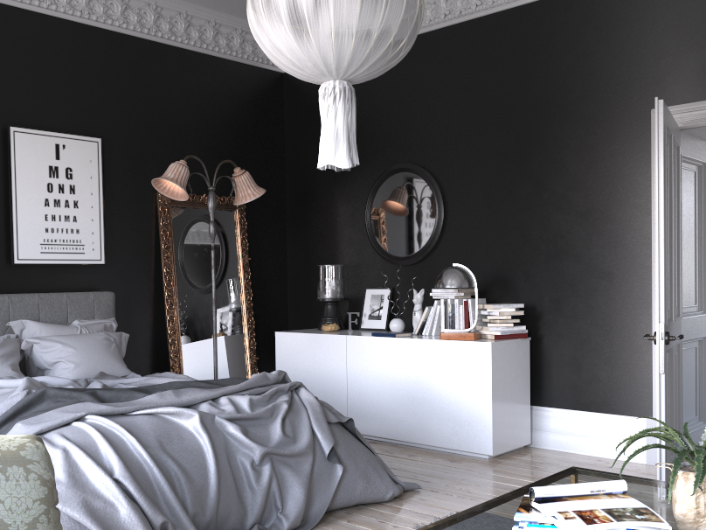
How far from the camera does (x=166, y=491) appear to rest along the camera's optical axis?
3.64m

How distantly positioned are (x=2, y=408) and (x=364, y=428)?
3.10 metres

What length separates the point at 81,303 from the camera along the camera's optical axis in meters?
6.29

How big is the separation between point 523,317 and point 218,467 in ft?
10.2

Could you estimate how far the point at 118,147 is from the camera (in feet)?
22.2

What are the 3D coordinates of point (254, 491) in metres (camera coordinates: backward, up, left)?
(-4.06, -1.20, 0.52)

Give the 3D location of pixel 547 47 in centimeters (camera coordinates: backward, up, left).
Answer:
(-610, 169, -151)

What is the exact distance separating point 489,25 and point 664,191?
8.54 feet

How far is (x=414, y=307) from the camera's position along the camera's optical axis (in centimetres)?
657

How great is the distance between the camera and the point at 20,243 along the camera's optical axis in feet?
19.9

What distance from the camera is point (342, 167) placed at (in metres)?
3.41

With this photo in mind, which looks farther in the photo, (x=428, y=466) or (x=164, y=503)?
(x=428, y=466)

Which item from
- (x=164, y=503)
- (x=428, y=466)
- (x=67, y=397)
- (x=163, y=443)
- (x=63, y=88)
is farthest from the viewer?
(x=63, y=88)

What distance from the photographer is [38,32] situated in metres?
6.29

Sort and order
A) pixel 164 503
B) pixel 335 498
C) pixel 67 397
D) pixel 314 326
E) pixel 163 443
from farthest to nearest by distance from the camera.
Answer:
pixel 314 326
pixel 335 498
pixel 67 397
pixel 163 443
pixel 164 503

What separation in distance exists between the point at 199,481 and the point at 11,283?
3.04 meters

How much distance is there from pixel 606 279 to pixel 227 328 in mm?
3531

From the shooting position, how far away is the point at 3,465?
1981mm

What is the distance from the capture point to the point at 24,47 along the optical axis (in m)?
6.20

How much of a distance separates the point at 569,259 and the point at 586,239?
207 millimetres

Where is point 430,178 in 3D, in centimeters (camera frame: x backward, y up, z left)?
(-682, 75, -68)

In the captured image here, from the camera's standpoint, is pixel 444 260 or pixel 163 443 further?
pixel 444 260

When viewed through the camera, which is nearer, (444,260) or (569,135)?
(569,135)
